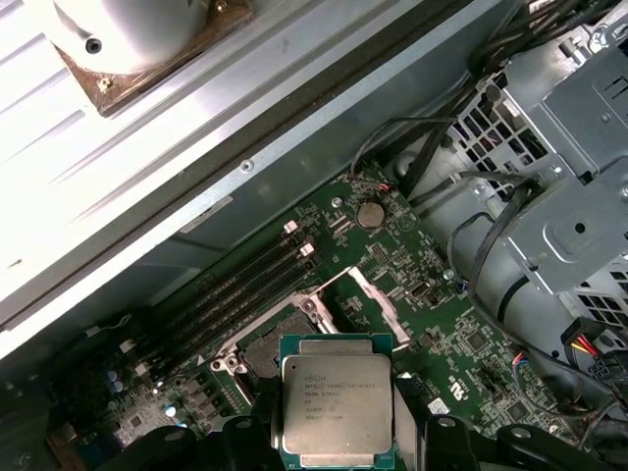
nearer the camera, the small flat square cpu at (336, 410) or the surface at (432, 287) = The small flat square cpu at (336, 410).
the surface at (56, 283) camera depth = 14.8cm.
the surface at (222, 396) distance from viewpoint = 29.0cm.
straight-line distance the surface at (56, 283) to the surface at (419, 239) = 23.4cm.
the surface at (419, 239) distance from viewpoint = 29.7cm.
